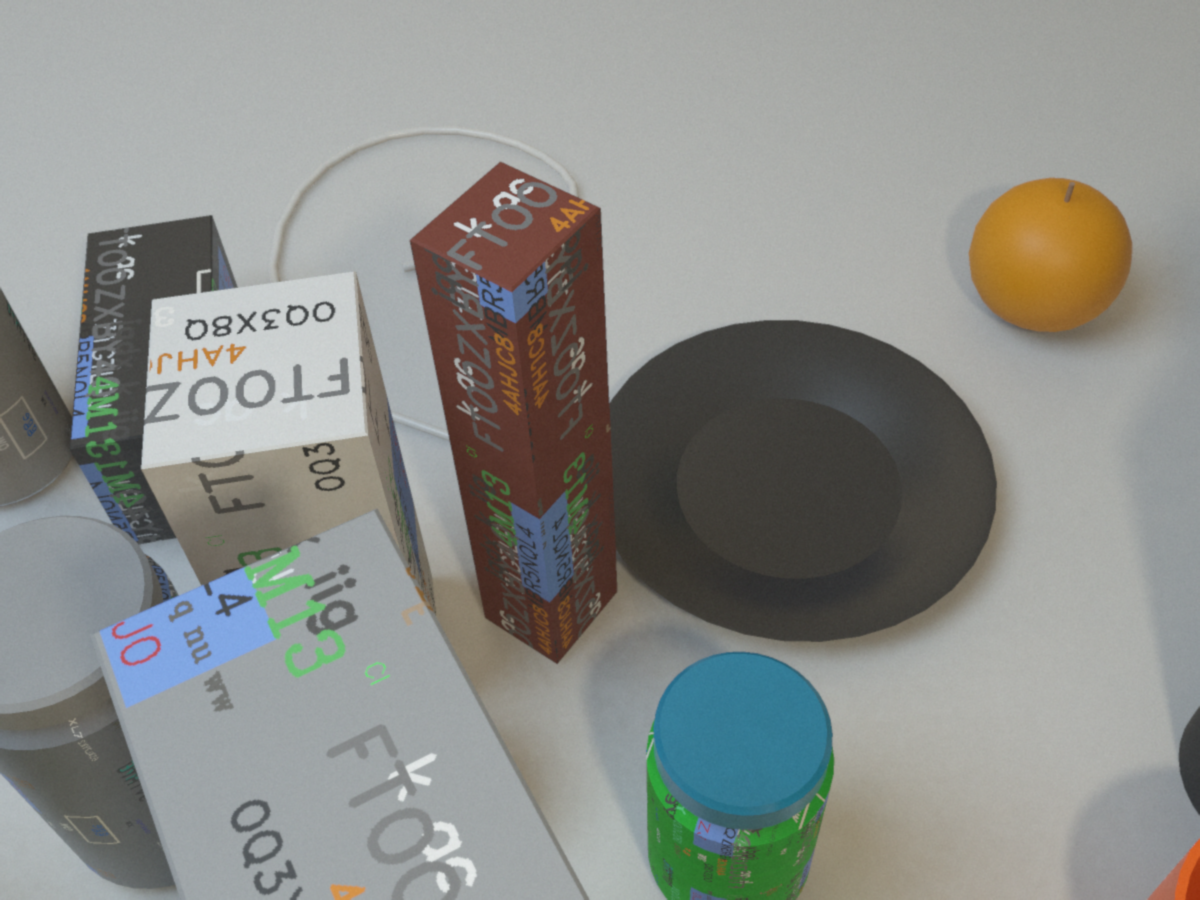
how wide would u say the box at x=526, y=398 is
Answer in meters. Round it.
roughly 0.06 metres

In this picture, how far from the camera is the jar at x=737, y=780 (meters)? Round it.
roughly 0.40 metres

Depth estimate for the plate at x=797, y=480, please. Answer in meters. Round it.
roughly 0.59 metres

